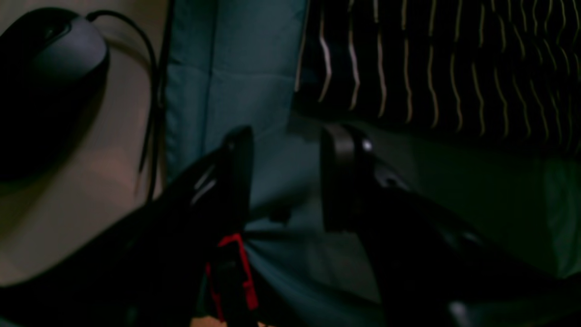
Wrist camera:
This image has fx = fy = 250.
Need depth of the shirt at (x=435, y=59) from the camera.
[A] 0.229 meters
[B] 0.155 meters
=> A
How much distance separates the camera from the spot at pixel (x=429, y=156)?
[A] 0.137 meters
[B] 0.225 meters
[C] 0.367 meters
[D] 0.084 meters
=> B
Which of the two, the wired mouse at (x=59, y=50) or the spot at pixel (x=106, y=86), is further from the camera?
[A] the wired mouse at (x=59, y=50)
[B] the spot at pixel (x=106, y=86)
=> B
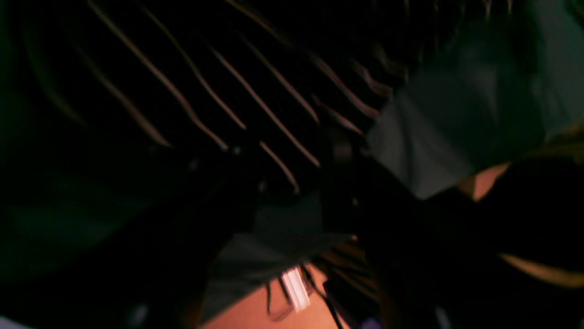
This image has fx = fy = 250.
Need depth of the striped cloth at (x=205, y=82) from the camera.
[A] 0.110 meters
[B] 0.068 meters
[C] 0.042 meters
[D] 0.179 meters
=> D
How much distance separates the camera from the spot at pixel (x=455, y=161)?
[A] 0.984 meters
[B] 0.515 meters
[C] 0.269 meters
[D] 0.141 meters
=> C
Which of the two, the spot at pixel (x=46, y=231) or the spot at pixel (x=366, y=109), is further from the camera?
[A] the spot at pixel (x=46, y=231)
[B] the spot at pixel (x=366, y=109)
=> B
